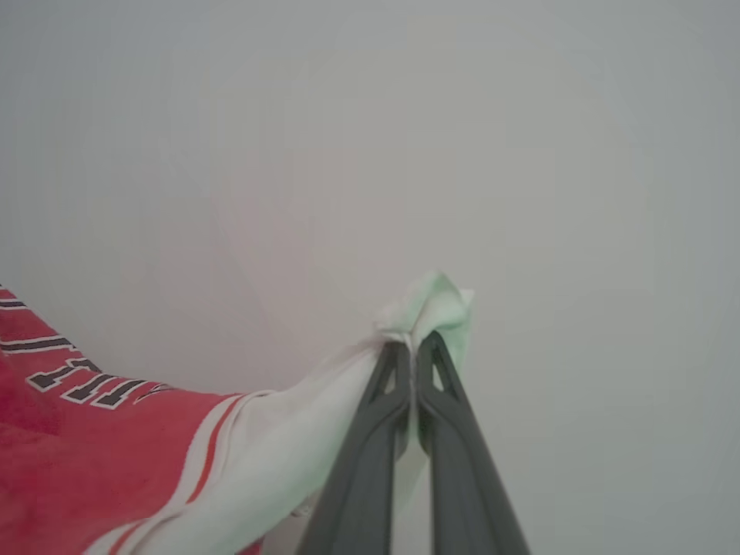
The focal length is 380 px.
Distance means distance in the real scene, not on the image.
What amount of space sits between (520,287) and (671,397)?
0.173m

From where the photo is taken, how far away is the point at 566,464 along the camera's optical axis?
0.357 metres

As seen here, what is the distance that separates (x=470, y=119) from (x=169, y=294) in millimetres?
350

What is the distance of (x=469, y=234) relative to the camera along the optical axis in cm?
34.3

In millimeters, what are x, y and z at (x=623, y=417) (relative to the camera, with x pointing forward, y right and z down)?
(337, 238, 132)

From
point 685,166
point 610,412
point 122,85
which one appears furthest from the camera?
point 122,85

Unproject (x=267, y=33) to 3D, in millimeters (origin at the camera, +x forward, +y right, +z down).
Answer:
(362, -94, -227)

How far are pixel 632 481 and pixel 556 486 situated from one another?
0.240 ft

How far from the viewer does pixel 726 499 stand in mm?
333

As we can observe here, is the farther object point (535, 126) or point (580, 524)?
point (580, 524)

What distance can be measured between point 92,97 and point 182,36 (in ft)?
0.373

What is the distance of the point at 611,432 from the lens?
1.120 ft

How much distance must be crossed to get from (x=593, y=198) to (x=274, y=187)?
11.48 inches

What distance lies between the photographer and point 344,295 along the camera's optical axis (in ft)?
1.236

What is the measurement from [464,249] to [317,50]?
22.7 centimetres

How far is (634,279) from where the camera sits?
1.039 ft

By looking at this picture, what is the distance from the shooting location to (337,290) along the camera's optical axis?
14.86 inches

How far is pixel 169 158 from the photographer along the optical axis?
1.303 ft

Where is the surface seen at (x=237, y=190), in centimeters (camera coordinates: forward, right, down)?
(38.6, -12.8, -8.5)

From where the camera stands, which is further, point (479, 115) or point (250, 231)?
point (250, 231)

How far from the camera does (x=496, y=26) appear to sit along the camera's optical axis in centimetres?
32.2

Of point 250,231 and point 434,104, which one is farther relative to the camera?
point 250,231

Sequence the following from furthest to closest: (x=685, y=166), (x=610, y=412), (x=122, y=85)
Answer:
(x=122, y=85)
(x=610, y=412)
(x=685, y=166)
